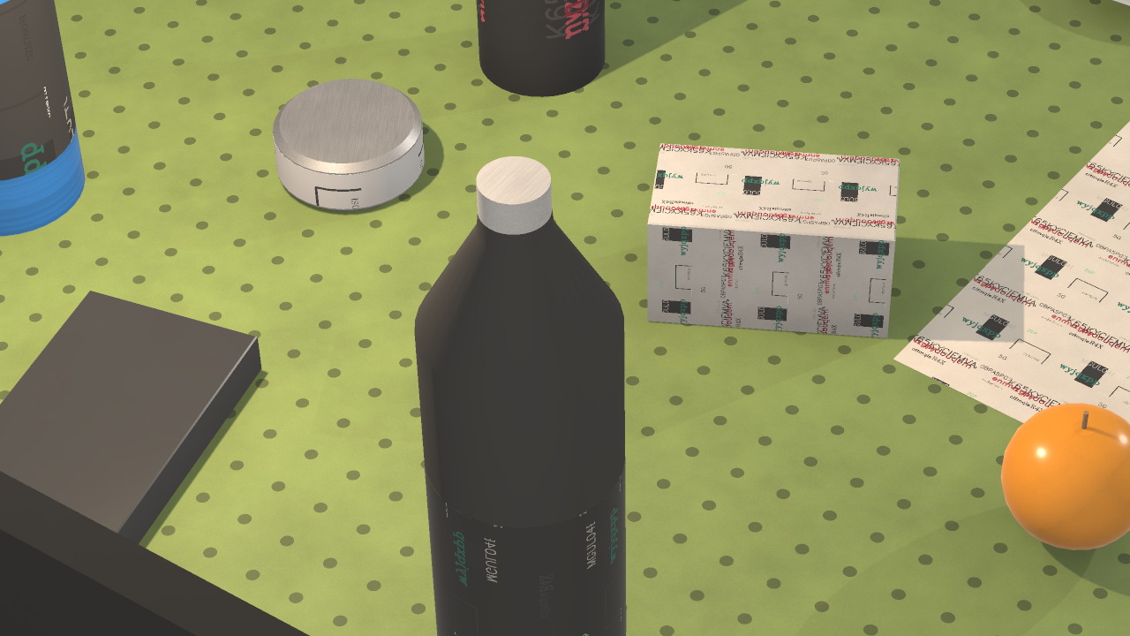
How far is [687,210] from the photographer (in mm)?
1465

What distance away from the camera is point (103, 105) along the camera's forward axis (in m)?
1.65

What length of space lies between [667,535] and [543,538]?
209 mm

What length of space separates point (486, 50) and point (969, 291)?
1.087 ft

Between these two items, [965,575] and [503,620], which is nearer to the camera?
[503,620]

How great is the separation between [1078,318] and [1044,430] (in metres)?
0.17

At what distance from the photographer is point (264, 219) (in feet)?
5.17

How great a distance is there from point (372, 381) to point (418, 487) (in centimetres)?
8.3

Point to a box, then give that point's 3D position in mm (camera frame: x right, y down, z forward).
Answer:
(772, 240), at (109, -40, 1456)

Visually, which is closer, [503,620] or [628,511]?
[503,620]

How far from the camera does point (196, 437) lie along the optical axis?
56.15 inches

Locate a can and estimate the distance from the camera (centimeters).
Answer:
(349, 144), 156.7 centimeters

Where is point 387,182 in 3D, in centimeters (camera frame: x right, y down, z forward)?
(-10.0, -7.6, 156.9)

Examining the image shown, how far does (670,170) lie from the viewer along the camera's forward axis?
149.0 centimetres

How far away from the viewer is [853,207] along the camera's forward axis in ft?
4.80

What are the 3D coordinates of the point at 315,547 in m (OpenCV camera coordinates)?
(-0.124, 0.114, 1.390)

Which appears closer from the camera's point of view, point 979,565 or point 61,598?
point 61,598

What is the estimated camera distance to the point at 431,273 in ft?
5.05

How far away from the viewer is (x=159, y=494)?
4.596ft
